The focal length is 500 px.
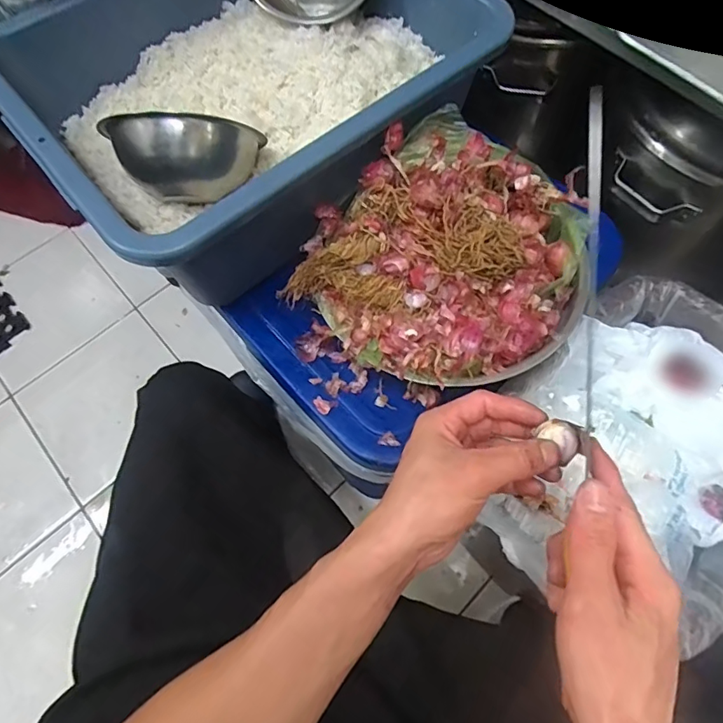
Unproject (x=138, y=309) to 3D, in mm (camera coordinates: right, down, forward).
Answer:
(-504, -120, 1122)

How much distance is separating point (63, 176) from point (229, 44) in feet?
0.94

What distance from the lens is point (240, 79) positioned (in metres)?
0.59

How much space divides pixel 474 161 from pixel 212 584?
17.99 inches

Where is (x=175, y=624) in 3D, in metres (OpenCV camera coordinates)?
(-0.147, 0.205, 0.413)

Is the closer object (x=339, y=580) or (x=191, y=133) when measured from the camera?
(x=339, y=580)

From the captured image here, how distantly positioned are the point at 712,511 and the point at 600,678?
34.4 centimetres

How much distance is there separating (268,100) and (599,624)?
0.60 m

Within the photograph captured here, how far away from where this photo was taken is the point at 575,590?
266 millimetres

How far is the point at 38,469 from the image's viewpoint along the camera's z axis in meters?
1.04

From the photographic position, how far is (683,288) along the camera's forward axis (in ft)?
1.83

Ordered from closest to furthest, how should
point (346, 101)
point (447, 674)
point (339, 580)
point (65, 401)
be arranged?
point (339, 580) → point (447, 674) → point (346, 101) → point (65, 401)

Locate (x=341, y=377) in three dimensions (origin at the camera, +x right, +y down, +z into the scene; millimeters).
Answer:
(-24, 16, 582)

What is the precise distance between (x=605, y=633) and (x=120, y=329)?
1.10 metres

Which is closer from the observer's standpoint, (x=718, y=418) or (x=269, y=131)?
(x=718, y=418)

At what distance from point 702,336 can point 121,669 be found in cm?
64.0

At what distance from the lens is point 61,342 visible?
116.6 centimetres

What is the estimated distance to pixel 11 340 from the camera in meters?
1.12

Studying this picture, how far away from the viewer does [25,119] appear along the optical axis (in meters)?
0.47

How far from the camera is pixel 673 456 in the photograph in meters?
0.50

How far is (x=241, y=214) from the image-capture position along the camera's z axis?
436 mm

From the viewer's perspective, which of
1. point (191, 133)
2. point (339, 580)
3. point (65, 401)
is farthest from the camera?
point (65, 401)

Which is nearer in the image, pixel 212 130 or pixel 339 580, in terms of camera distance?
pixel 339 580
